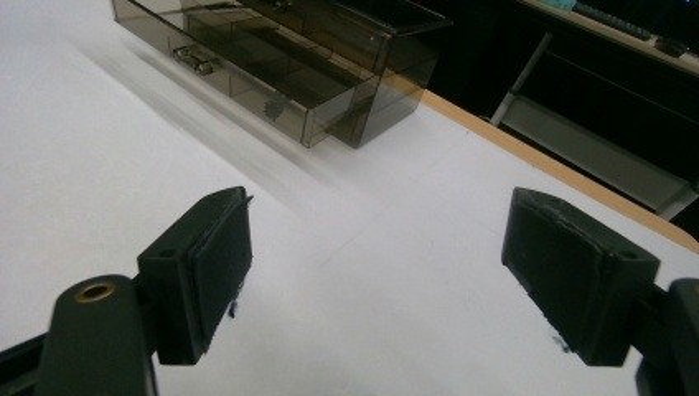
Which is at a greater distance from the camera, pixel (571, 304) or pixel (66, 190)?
pixel (66, 190)

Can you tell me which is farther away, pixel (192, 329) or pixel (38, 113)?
pixel (38, 113)

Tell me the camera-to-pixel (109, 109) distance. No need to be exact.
about 27 centimeters

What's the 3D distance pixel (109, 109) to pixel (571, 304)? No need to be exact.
about 32 centimeters

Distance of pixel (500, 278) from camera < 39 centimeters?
yes

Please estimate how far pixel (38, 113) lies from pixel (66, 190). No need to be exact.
about 9 centimeters

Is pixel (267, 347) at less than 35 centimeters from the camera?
yes

